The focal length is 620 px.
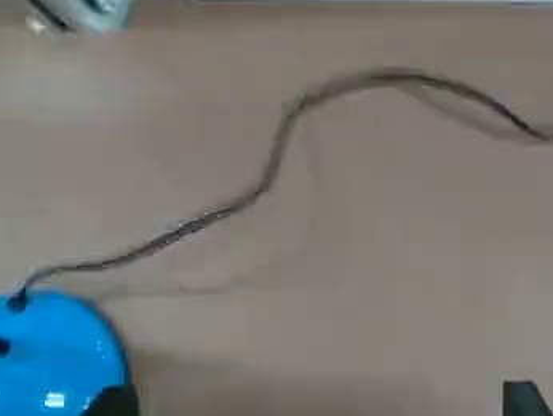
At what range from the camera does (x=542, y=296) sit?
1.116 ft

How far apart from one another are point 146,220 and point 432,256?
188 mm

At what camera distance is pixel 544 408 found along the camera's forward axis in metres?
0.120

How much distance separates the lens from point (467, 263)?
1.171 feet

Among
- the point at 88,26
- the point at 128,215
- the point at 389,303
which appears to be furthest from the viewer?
the point at 88,26

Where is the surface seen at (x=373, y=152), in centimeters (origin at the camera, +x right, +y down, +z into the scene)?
(6.2, -3.5, 39.0)

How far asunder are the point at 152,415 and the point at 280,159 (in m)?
0.173

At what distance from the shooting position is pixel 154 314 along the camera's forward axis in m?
0.404

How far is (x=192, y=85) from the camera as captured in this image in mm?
439

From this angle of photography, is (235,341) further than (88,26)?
No

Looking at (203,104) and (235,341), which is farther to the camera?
(203,104)

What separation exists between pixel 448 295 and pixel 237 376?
0.438 ft

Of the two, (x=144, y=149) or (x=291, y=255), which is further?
(x=144, y=149)

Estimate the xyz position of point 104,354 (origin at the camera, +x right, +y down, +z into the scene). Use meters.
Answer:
(-0.099, 0.085, 0.386)

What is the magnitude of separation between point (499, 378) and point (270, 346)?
0.437 feet

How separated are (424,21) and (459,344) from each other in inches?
8.33

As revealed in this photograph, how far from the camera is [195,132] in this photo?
1.408ft

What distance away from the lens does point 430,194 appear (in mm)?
373

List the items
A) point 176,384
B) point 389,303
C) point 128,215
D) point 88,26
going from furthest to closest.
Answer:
point 88,26 > point 128,215 > point 176,384 > point 389,303

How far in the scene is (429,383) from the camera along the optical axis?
34.7cm

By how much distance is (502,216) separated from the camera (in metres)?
0.357

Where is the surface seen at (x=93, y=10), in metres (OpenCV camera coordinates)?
(-0.133, -0.146, 0.467)

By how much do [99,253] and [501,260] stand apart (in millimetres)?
256
